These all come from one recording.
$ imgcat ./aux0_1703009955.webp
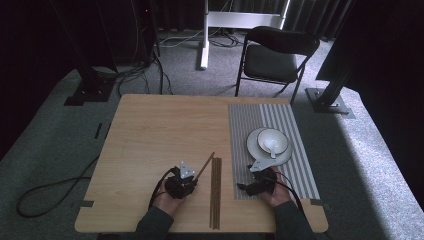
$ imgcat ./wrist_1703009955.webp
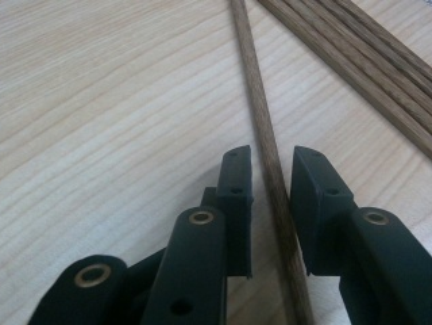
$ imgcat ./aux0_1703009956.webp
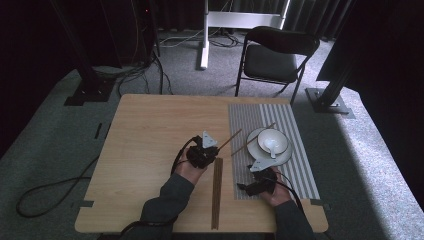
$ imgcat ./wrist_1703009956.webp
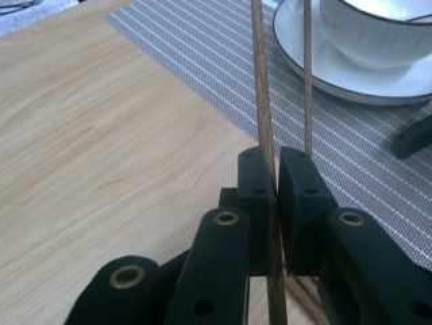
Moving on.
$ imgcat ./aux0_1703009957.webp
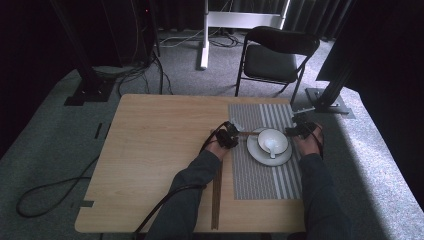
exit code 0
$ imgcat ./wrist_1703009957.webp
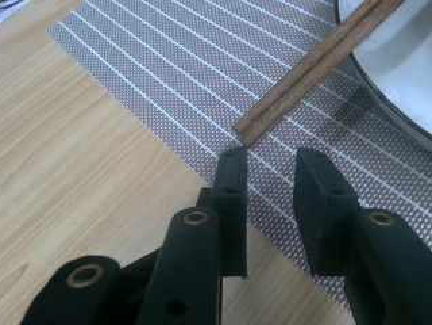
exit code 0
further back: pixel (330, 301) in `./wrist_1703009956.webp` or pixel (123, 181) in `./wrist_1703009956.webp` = Pixel (123, 181) in `./wrist_1703009956.webp`.
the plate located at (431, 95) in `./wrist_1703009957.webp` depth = 0.12 m.
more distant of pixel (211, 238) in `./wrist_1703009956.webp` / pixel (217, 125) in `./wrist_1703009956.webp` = Pixel (217, 125) in `./wrist_1703009956.webp`.
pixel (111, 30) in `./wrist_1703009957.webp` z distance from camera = 0.21 m.
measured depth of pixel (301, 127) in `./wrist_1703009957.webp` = 0.14 m.
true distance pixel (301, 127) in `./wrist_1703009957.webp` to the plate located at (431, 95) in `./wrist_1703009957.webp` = 0.06 m.
